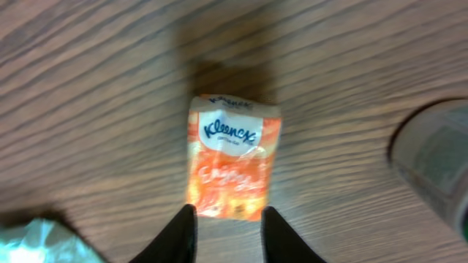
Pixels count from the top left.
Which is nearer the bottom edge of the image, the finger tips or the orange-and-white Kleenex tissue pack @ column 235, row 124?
the finger tips

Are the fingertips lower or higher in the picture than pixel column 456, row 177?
lower

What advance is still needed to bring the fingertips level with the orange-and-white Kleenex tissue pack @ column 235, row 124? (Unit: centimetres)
3.3 cm

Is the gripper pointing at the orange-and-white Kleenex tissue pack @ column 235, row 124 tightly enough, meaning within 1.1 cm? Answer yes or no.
no

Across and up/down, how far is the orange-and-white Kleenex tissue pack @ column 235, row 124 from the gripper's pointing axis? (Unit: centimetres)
0.1 cm right / 2.6 cm up

